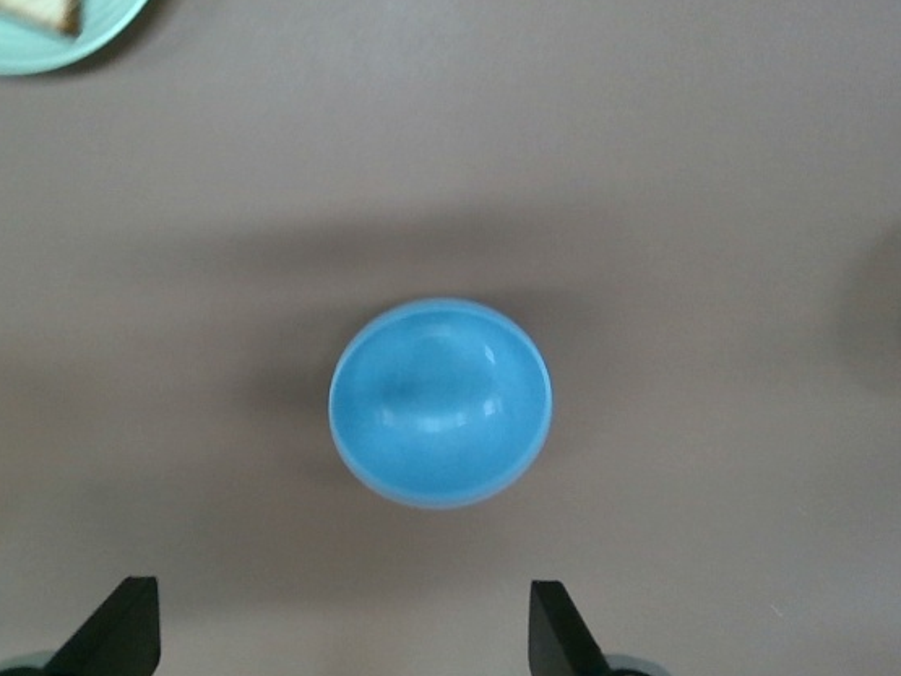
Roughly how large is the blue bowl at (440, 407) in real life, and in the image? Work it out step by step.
Actual size: about 13.6 cm
Edges: (330, 403), (552, 403)
Apparent size = 552 - 330 = 222 px
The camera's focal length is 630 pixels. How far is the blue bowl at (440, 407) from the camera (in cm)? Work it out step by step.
Depth = focal length * actual size / apparent size = 630 * 13.6 / 222 = 38.6 cm
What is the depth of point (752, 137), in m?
0.377
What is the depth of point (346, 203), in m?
0.385
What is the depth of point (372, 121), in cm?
36.8
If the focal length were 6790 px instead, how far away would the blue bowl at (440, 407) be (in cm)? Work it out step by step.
Depth = focal length * actual size / apparent size = 6790 * 13.6 / 222 = 416.0 cm
